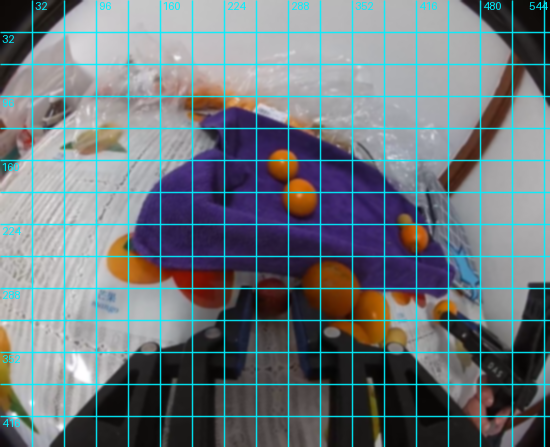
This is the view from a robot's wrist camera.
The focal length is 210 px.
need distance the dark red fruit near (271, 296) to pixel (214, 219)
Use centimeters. 5.3 centimetres
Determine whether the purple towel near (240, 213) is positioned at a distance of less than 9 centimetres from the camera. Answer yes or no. no
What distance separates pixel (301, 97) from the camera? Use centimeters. 33.0 centimetres
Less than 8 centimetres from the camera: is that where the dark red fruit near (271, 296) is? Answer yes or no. no
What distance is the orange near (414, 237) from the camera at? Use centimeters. 23.5 centimetres
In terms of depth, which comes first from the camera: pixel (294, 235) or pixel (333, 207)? pixel (294, 235)
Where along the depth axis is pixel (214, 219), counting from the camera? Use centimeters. 11.4 centimetres
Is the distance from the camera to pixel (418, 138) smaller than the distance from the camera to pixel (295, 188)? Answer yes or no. no
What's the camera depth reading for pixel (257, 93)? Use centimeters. 30.6 centimetres
